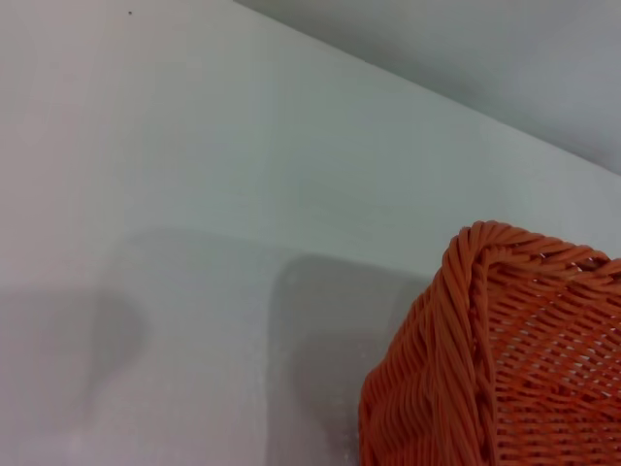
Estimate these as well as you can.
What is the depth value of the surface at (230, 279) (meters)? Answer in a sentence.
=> The surface at (230, 279) lies at roughly 0.264 meters from the camera.
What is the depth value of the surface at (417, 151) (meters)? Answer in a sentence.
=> The surface at (417, 151) lies at roughly 0.396 meters from the camera.
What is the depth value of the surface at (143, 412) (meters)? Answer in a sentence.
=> The surface at (143, 412) lies at roughly 0.215 meters from the camera.
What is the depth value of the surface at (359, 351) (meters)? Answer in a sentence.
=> The surface at (359, 351) lies at roughly 0.284 meters from the camera.
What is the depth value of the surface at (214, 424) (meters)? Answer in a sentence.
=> The surface at (214, 424) lies at roughly 0.227 meters from the camera.
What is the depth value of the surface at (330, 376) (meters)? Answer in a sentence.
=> The surface at (330, 376) lies at roughly 0.268 meters from the camera.
